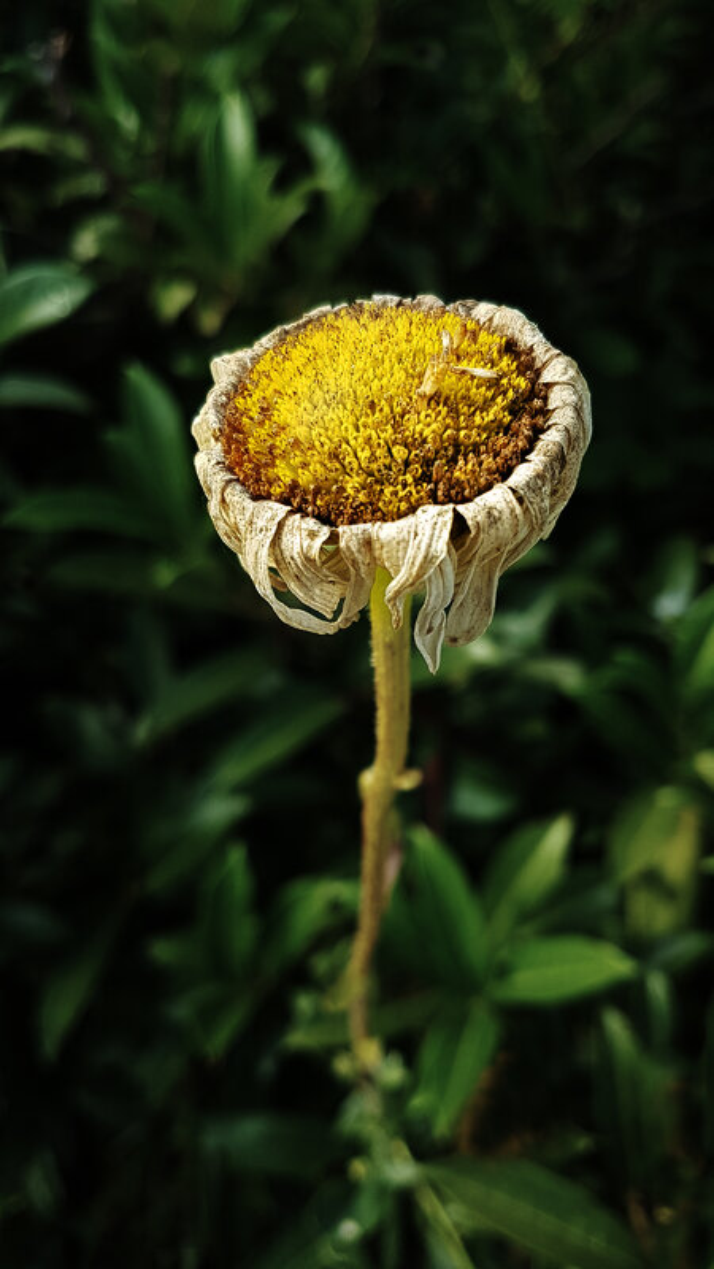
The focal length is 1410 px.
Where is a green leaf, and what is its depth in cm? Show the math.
Location: (633, 1101)
Endpoints: (618, 1009), (646, 1184)
Size in pixels = √((646 − 618)² + (1184 − 1009)²) = 177 px
Actual size ≈ 2.1 cm
Distance = focal length × actual size ÷ size in pixels = 1410 × 2.1 ÷ 177 = 16.7 cm
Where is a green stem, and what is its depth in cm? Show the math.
Location: (381, 801)
Endpoints: (362, 1068), (386, 573)
Size in pixels = √((386 − 362)² + (1068 − 573)²) = 496 px
Actual size ≈ 4.3 cm
Distance = focal length × actual size ÷ size in pixels = 1410 × 4.3 ÷ 496 = 12.2 cm
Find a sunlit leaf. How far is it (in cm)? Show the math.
Location: (560, 969)
Endpoints: (491, 984), (633, 960)
Size in pixels = √((633 − 491)² + (984 − 960)²) = 144 px
Actual size ≈ 1.6 cm
Distance = focal length × actual size ÷ size in pixels = 1410 × 1.6 ÷ 144 = 15.7 cm
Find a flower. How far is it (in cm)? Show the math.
Location: (392, 457)
Endpoints: (208, 502), (589, 413)
Size in pixels = √((589 − 208)² + (502 − 413)²) = 391 px
Actual size ≈ 2.9 cm
Distance = focal length × actual size ÷ size in pixels = 1410 × 2.9 ÷ 391 = 10.5 cm
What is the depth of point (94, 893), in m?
0.187
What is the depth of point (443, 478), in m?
0.101
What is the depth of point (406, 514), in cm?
10.1
